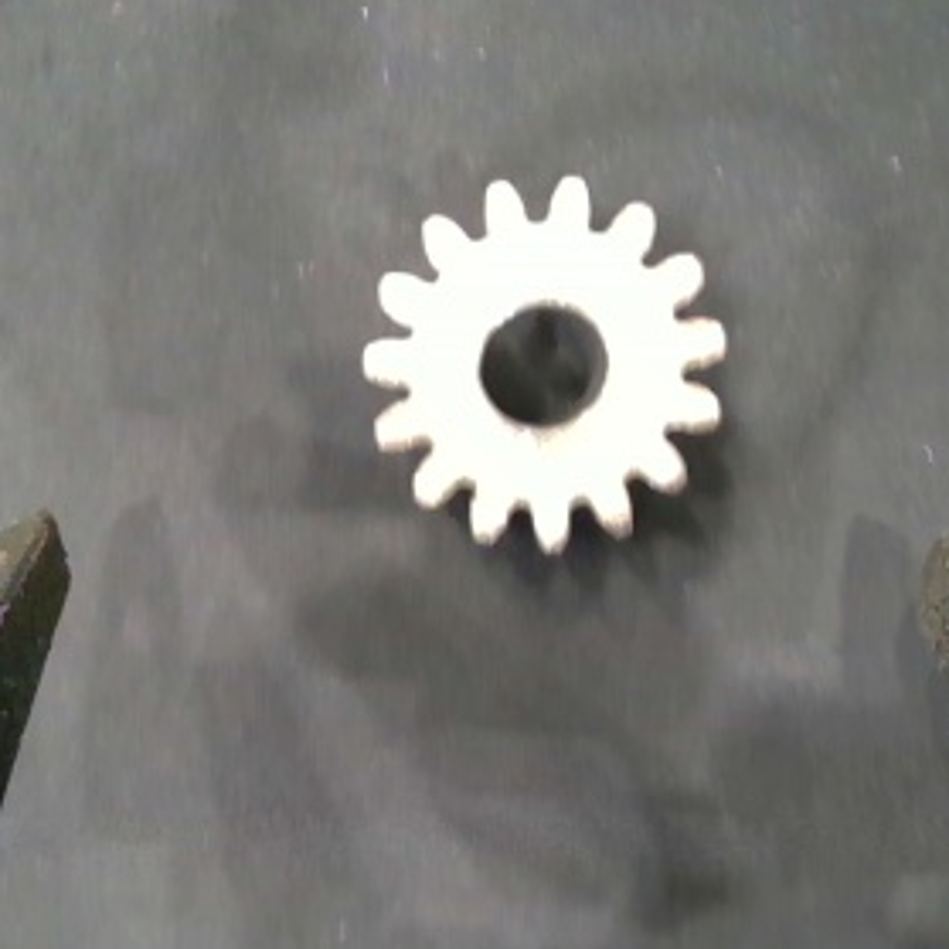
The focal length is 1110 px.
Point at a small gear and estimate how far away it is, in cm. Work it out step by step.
Position in the image: (556, 273)
Edge pixels: (365, 365), (709, 365)
Apparent span = 709 − 365 = 344 px
Physical span ≈ 4.1 cm
Distance = focal length × physical span / apparent span = 1110 × 4.1 / 344 = 13.2 cm
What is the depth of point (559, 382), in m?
0.150
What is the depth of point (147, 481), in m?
0.159
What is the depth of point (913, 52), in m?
0.143
